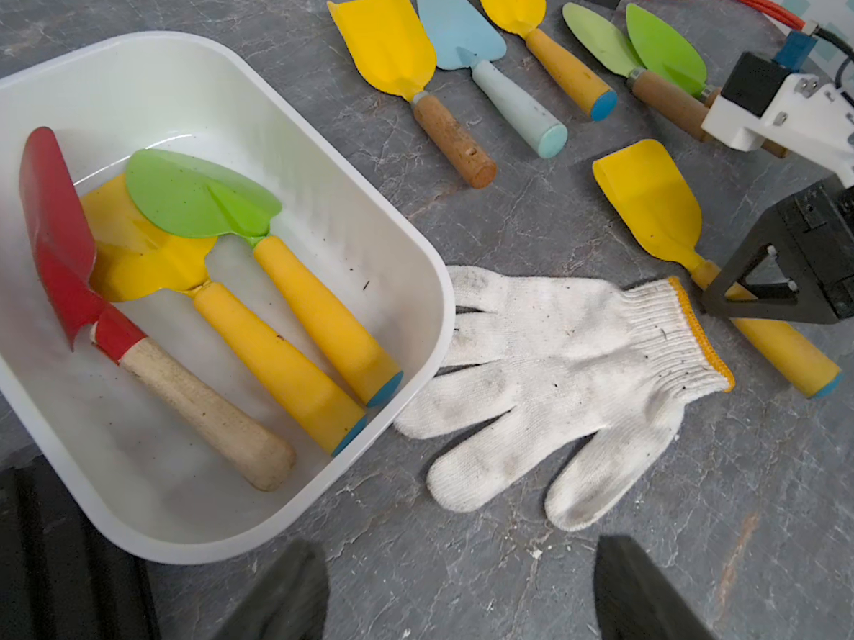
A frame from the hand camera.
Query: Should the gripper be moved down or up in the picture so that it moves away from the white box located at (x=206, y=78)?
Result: down
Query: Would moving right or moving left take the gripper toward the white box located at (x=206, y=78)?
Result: left
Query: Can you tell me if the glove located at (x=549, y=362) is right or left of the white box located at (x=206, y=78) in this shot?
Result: right
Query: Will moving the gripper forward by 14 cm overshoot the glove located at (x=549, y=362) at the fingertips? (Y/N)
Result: N
